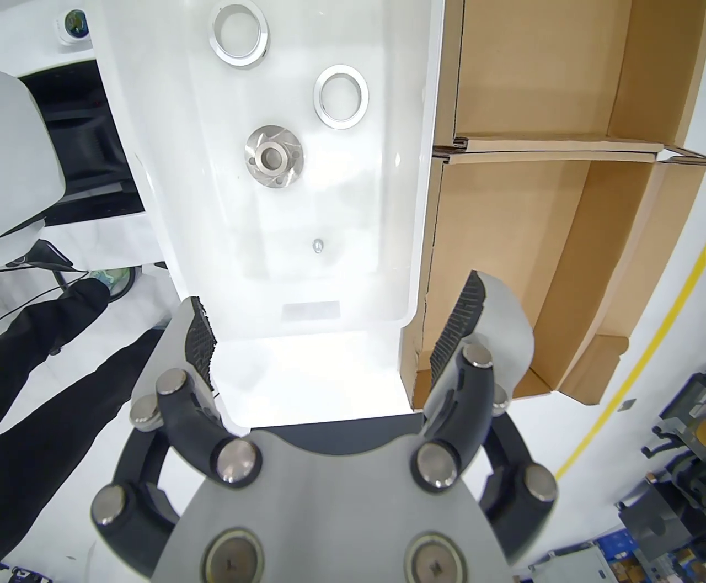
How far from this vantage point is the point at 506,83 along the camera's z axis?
0.233m

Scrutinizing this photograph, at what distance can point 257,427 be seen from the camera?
0.468m

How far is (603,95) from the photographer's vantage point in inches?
9.48

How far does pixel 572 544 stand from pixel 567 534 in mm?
556

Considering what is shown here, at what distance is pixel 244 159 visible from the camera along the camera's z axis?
0.834 ft

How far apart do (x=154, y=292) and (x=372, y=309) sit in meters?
1.163

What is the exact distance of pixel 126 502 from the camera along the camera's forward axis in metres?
0.060

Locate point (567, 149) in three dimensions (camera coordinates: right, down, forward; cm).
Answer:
(19.2, -11.3, 20.7)

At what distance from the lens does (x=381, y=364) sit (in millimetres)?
407

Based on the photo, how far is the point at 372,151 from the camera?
0.260 metres

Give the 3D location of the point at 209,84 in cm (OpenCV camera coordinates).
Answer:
(-11.6, -17.7, 22.8)

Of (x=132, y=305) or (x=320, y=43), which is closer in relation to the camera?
(x=320, y=43)

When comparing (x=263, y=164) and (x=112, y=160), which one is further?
(x=112, y=160)

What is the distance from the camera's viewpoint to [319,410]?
452mm

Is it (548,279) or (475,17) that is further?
(548,279)

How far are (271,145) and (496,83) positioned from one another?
0.219m

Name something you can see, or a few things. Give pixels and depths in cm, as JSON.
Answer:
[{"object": "nut", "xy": [317, 245], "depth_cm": 29.9}]

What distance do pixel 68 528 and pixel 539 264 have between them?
13.429ft
